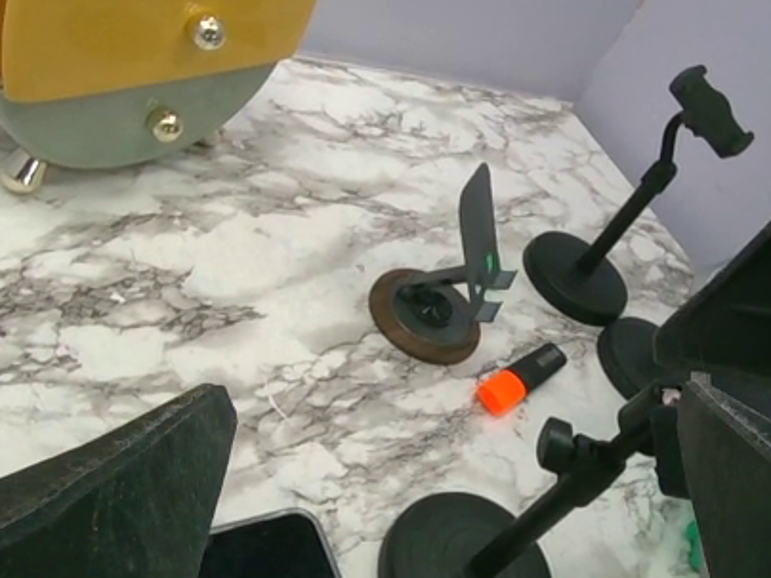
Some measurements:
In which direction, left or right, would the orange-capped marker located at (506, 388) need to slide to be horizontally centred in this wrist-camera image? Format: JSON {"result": "left"}
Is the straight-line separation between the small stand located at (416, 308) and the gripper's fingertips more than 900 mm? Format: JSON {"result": false}
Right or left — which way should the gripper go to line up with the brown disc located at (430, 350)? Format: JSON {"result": "left"}
